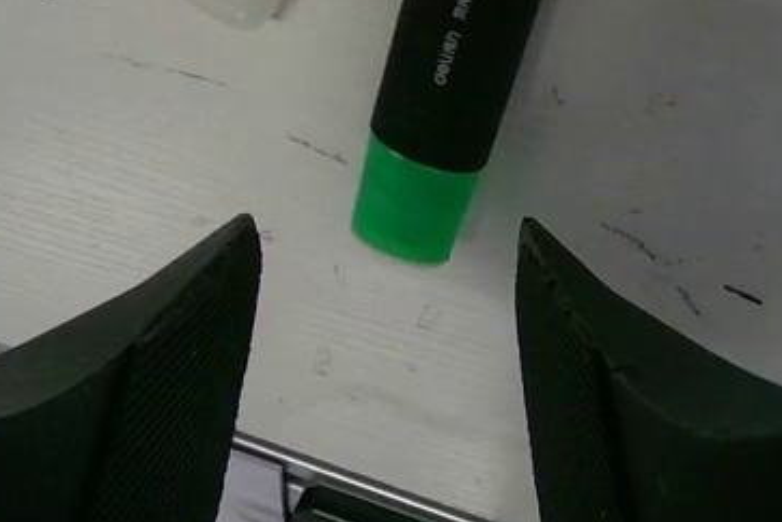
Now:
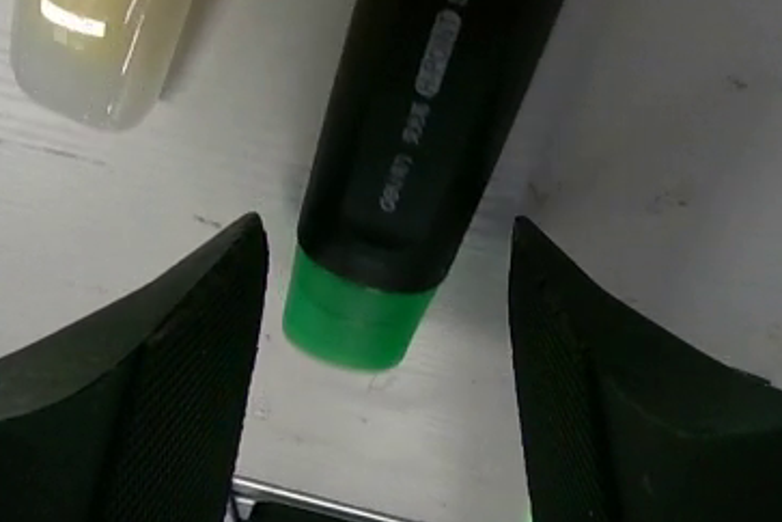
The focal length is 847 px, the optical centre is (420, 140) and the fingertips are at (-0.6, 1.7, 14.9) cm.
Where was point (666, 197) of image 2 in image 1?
[658, 98]
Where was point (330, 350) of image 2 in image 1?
[391, 233]
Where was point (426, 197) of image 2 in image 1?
[471, 73]
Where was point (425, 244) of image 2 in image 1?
[471, 122]
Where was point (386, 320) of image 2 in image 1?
[438, 201]
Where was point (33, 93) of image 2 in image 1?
out of view
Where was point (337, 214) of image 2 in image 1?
[401, 92]
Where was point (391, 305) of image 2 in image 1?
[444, 184]
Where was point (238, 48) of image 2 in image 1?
out of view
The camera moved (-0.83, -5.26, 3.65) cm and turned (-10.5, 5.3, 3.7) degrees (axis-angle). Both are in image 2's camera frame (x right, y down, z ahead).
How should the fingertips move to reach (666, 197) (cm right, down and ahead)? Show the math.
Same point in image 1: (658, 98)
Lens distortion: small
With the camera's turn undone = (658, 98) rotated by (10.5, -5.3, -3.7) degrees = (572, -71)
Disparity in y = -71 - 197 = -268 px
Pixels from centre = -71 - 140 = -211 px
Depth = (focal length * move down - pixels from centre * move ahead) / disparity = (847 * (-5.26) - (-211) * 3.65) / (-268) = (-4455.22 - (-770.15)) / (-268) = -3685.07 / (-268) = 13.8 cm
Right of the camera = (x - centre x) * depth / focal length = (666 - 420) * 13.8 / 847 = 4.0 cm
Down from the camera = (y - centre y) * depth / focal length = (197 - 140) * 13.8 / 847 = 0.9 cm
Offset = (right, down, depth) - fingertips = (4.0, 0.9, 13.8) - (-0.6, 1.7, 14.9) = (4.6, -0.8, -1.1) cm
Is that point where the fingertips would close? maybe
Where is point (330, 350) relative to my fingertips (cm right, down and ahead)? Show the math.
Same point in image 1: (391, 233)
Lens distortion: small
With the camera's turn undone = (391, 233) rotated by (10.5, -5.3, -3.7) degrees = (313, 82)
Disparity in y = 82 - 350 = -268 px
Pixels from centre = 82 - 140 = -58 px
Depth = (focal length * move down - pixels from centre * move ahead) / disparity = (847 * (-5.26) - (-58) * 3.65) / (-268) = (-4455.22 - (-211.7)) / (-268) = -4243.52 / (-268) = 15.8 cm
Right of the camera = (x - centre x) * depth / focal length = (330 - 420) * 15.8 / 847 = -1.7 cm
Down from the camera = (y - centre y) * depth / focal length = (350 - 140) * 15.8 / 847 = 3.9 cm
Offset = (right, down, depth) - fingertips = (-1.7, 3.9, 15.8) - (-0.6, 1.7, 14.9) = (-1.1, 2.2, 0.9) cm
Is that point where the fingertips would close? no
